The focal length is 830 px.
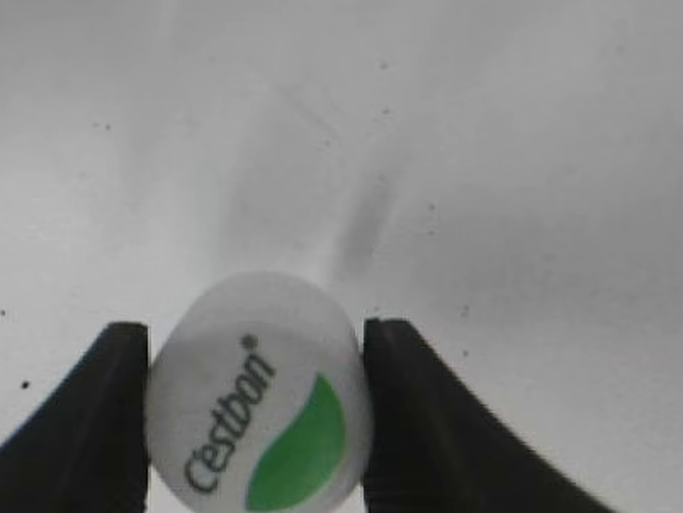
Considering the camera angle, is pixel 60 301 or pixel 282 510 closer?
pixel 282 510

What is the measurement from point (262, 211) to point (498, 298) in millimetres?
41

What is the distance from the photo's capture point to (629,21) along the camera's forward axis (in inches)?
4.87

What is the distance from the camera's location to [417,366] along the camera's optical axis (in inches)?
4.05

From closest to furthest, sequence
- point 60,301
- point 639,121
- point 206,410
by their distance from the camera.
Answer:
1. point 206,410
2. point 639,121
3. point 60,301

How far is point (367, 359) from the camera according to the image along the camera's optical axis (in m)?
0.11

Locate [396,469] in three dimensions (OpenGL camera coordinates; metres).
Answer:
(0.006, -0.025, -0.101)

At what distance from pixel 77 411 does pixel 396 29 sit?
74mm

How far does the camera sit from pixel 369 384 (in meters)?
0.11

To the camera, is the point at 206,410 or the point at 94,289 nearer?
the point at 206,410

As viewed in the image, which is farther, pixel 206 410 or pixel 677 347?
pixel 677 347

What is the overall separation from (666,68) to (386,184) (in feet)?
0.14

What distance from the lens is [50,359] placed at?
15.1 cm

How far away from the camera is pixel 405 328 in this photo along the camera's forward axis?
0.12m

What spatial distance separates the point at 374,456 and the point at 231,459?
0.02 m

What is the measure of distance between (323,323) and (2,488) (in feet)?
0.16

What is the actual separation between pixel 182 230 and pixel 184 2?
0.04m

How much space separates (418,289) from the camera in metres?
0.14

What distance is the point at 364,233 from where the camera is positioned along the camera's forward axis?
0.450ft

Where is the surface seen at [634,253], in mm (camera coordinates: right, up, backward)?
(44, 1, -132)

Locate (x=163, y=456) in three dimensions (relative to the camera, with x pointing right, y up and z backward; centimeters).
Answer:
(-2.3, -2.6, -11.0)

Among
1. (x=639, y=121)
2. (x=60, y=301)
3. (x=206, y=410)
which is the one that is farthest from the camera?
(x=60, y=301)

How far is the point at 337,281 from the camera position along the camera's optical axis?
0.459 feet
